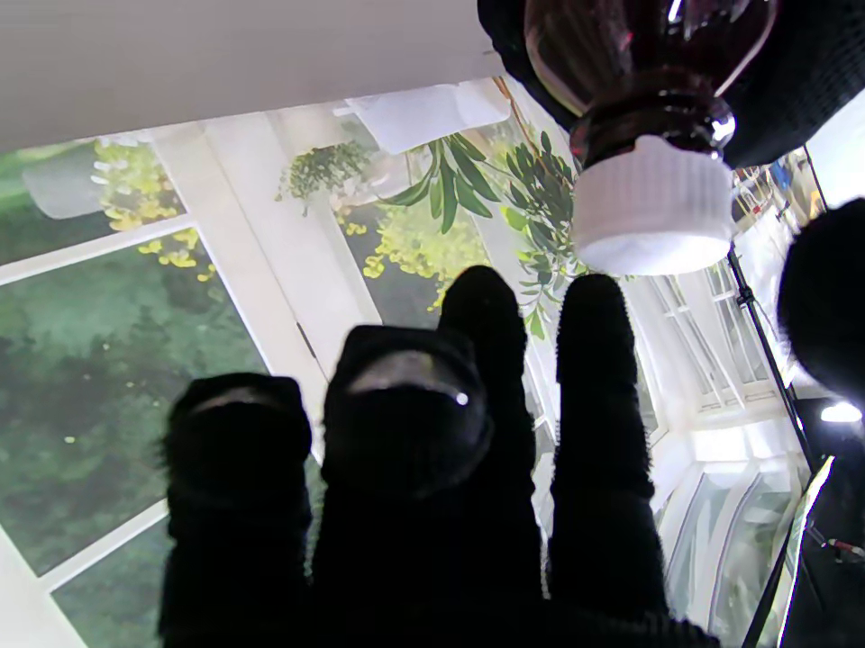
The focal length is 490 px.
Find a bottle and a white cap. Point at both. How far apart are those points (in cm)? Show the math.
Bottle: at (638, 59), depth ≈ 9.5 cm
White cap: at (654, 228), depth ≈ 8.5 cm
Gap across the image ≈ 3.5 cm
Depth gap = 9.5 - 8.5 = 1.0 cm
Straight-line distance = sqrt(gap across the image^2 + depth gap^2) = sqrt(3.5^2 + 1.0^2) = 3.6 cm
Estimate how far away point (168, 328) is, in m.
0.416
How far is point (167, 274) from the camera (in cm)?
42.1
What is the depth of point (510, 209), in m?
0.725
